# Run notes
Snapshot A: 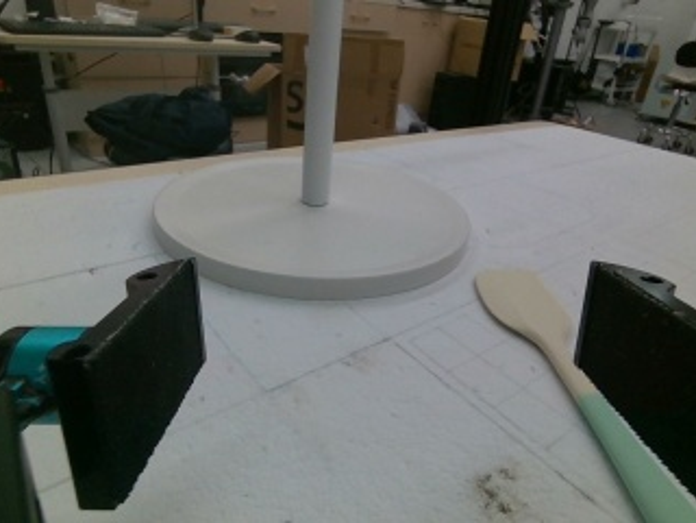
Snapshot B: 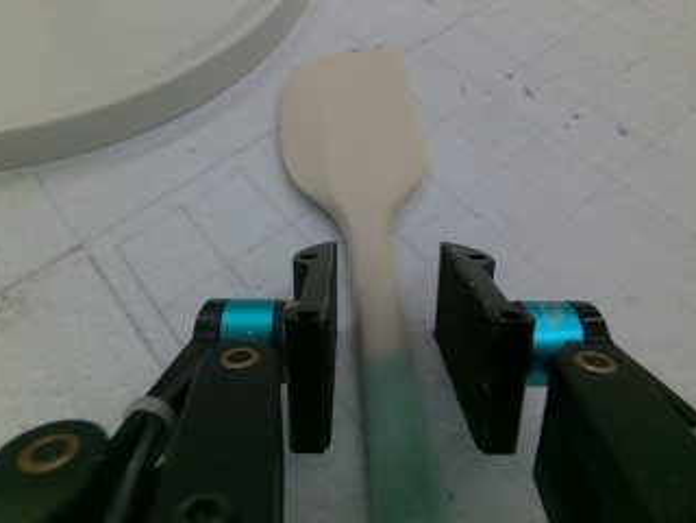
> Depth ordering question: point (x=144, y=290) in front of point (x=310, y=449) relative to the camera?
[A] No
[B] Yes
A
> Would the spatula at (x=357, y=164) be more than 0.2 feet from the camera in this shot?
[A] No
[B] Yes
B
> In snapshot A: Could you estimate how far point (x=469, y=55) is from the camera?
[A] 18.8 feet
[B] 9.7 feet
B
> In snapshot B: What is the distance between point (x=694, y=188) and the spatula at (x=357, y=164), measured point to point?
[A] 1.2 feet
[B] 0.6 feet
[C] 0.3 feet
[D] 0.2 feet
C
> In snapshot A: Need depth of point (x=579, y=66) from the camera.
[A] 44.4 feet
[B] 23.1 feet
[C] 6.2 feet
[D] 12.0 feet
D
